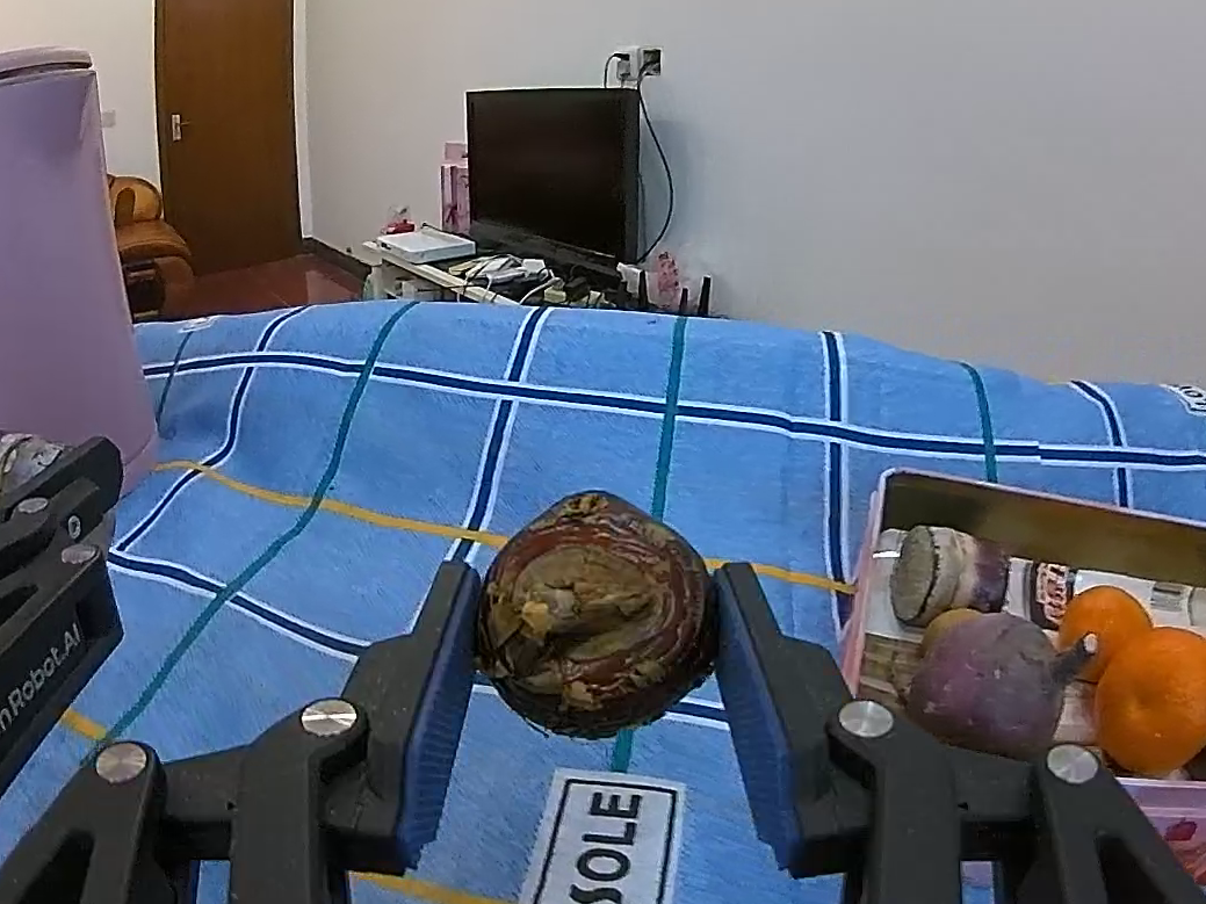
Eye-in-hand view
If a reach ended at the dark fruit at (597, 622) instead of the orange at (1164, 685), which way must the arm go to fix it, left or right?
right
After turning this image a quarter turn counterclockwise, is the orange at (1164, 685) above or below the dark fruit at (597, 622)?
above
